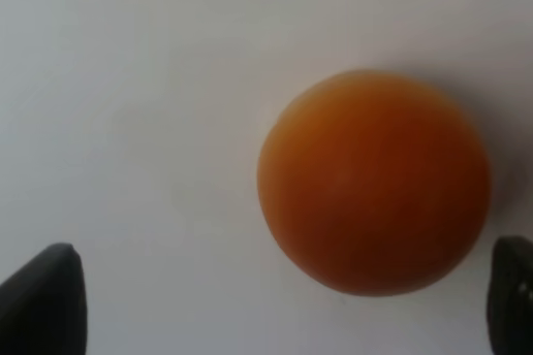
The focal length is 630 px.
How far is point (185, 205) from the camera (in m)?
0.200
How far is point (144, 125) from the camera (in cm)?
19.5
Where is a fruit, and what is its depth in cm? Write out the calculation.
Position in the image: (374, 168)
Edges: (280, 116), (467, 250)
Apparent size = sqrt((467 - 280)^2 + (250 - 116)^2) = 230 px
Actual size: about 6.4 cm
Distance from the camera = focal length * actual size / apparent size = 630 * 6.4 / 230 = 17.5 cm
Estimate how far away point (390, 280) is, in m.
0.171
